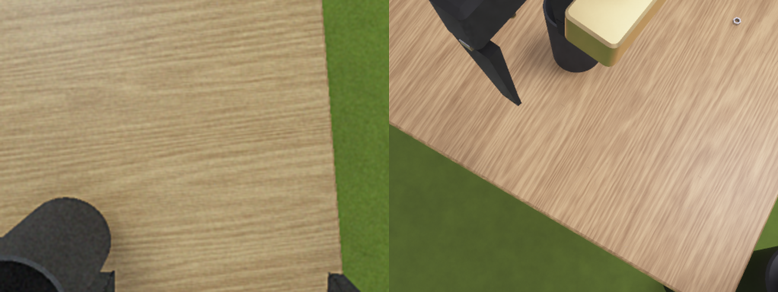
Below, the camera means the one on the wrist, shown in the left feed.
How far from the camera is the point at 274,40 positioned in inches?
12.02

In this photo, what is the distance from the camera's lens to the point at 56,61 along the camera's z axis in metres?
0.31

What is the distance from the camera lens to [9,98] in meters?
0.32

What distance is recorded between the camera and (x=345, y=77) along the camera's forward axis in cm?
111.6

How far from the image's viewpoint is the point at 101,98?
0.32 m

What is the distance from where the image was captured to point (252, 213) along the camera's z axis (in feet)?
1.08

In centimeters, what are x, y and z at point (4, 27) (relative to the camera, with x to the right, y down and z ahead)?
(-14.2, -8.9, 30.8)

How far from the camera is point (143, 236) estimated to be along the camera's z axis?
1.102 ft

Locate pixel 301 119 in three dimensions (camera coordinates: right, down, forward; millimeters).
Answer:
(83, -20, 316)

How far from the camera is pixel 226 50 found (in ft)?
1.01

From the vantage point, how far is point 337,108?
113.3 centimetres

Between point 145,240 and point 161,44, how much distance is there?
0.15m

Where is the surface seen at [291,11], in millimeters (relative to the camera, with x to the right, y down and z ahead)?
(72, -101, 301)
